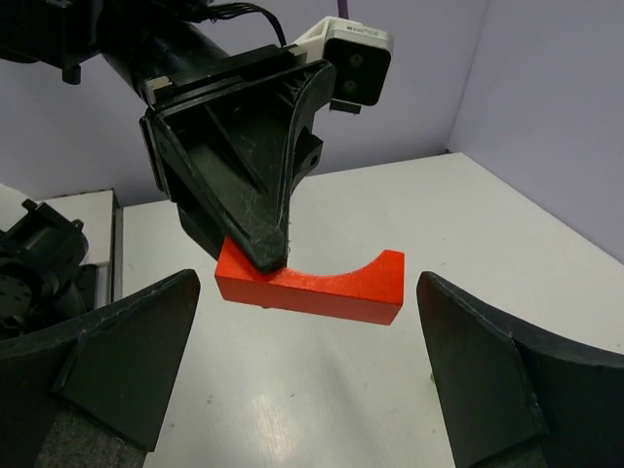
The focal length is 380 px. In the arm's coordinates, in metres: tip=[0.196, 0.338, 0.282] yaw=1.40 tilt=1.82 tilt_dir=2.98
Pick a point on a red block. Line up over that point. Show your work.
Red block: at (322, 288)
Where the gripper would land: (305, 287)
Offset right in the image ≈ 0.006 m
Offset up in the image ≈ 0.001 m
Image right, in the arm's axes = (cos(yaw), sin(yaw)) = (cos(1.40), sin(1.40)) = (0.170, 0.985)
Image up, in the arm's axes = (-sin(yaw), cos(yaw)) = (-0.985, 0.170)
Move = offset right · image right + offset up · image up = 0.006 · (0.170, 0.985) + 0.001 · (-0.985, 0.170) = (0.000, 0.006) m
Target = tip + move = (0.196, 0.338) + (0.000, 0.006) = (0.196, 0.344) m
Length of the move = √(0.000² + 0.006²) = 0.006 m
Lined up to begin with (within 0.02 m)? 0.006 < 0.02, so yes
